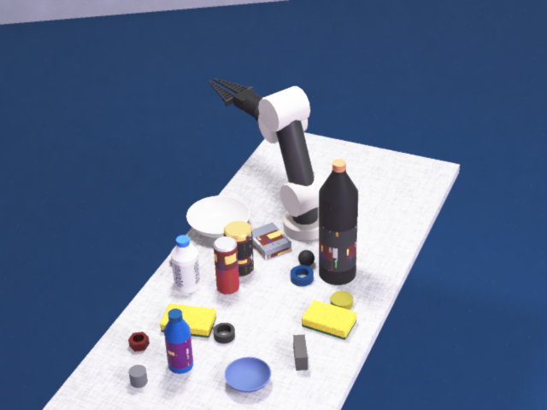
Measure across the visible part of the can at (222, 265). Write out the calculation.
Physical size ≈ 5.2 cm
Opposite edges: (214, 266), (237, 264)
Size in pixels = √((237 - 214)² + (266 - 264)²) = 23 px
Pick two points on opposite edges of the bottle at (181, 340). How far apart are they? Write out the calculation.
Physical size ≈ 5.2 cm
Opposite edges: (165, 342), (190, 339)
Size in pixels = √((190 - 165)² + (342 - 339)²) = 25 px
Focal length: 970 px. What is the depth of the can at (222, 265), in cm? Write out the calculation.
Distance from the camera = focal length · physical size / size in pixels = 970 · 5.2 / 23 = 219.3 cm
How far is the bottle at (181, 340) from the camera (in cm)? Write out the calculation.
Distance from the camera = focal length · physical size / size in pixels = 970 · 5.2 / 25 = 201.8 cm
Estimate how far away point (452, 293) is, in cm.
328.7
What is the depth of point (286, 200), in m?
2.361
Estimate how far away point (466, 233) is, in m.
3.551
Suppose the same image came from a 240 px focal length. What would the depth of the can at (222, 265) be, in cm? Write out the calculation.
Distance from the camera = focal length · physical size / size in pixels = 240 · 5.2 / 23 = 54.3 cm
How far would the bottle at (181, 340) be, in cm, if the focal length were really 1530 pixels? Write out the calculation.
Distance from the camera = focal length · physical size / size in pixels = 1530 · 5.2 / 25 = 318.2 cm
